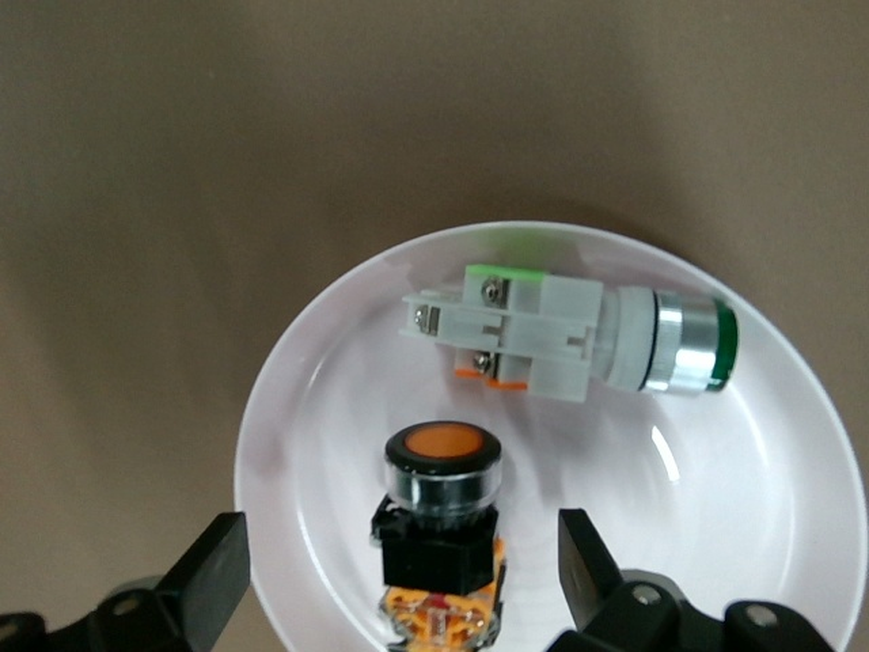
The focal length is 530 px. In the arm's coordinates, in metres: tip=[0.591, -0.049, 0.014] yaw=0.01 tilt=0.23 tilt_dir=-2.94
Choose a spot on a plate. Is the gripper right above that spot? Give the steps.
Plate: at (728, 492)
Going straight down, the gripper lands at: (402, 519)
Offset right in the picture ≈ 0.096 m
Offset up in the picture ≈ 0.011 m
Picture right, in the arm's axes = (cos(yaw), sin(yaw)) = (cos(0.01), sin(0.01)) = (1.000, 0.010)
Picture up, in the arm's axes = (-sin(yaw), cos(yaw)) = (-0.010, 1.000)
Move = offset right · picture right + offset up · picture up = 0.096 · (1.000, 0.010) + 0.011 · (-0.010, 1.000) = (0.096, 0.012) m
New position = tip + move = (0.591, -0.049) + (0.096, 0.012) = (0.687, -0.037) m
Length of the move = √(0.096² + 0.012²) = 0.097 m
Lined up (within 0.02 m)? 0.097 ≥ 0.02, so no
